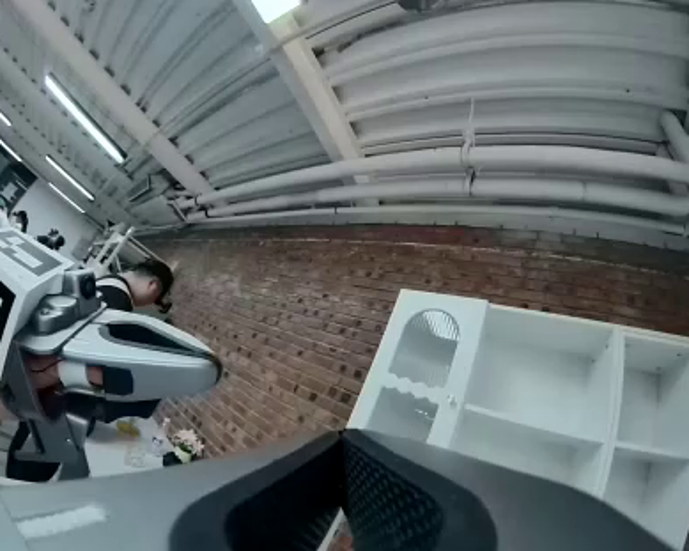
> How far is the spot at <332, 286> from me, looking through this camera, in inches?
62.2
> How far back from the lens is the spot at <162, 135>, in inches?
94.0
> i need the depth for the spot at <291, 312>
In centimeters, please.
159.7
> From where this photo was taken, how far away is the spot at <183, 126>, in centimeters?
220.1
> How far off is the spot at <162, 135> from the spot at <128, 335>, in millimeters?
3193
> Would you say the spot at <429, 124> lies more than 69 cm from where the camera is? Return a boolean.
True
